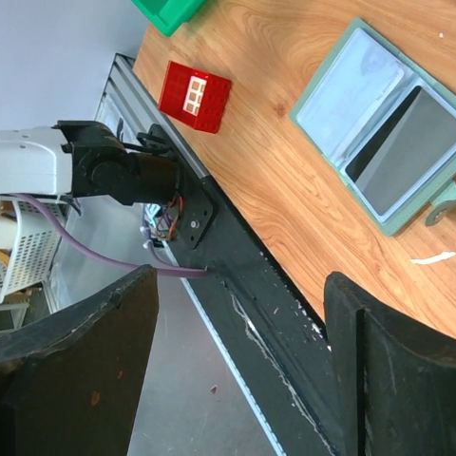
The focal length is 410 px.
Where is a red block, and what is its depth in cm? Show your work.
Location: (194, 95)
Edges: (185, 122), (201, 71)
Size in the image = √((201 - 185)² + (122 - 71)²) = 53 px
Real size ≈ 6.1 cm
Distance from the camera = focal length · real size / size in the image = 410 · 6.1 / 53 = 47.2 cm
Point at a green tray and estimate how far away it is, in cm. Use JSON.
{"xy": [440, 194], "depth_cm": 28.8}
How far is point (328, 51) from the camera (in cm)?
36.7
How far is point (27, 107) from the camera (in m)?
0.683
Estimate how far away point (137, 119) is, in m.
0.638
